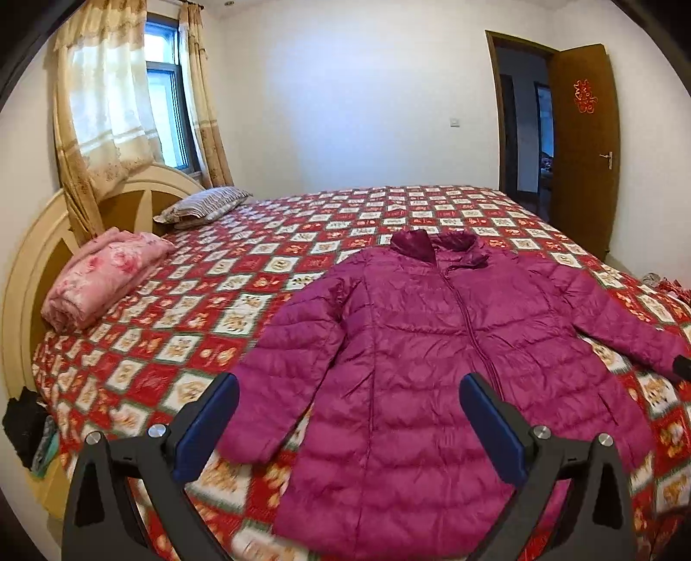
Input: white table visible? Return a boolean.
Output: false
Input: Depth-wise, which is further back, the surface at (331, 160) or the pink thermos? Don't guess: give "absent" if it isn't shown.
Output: absent
Input: Can you see a striped pillow? Return a boolean.
Output: true
Input: How far away from the viewer does the surface at (260, 422) sit in m?
Output: The surface at (260, 422) has a depth from the camera of 0.28 metres.
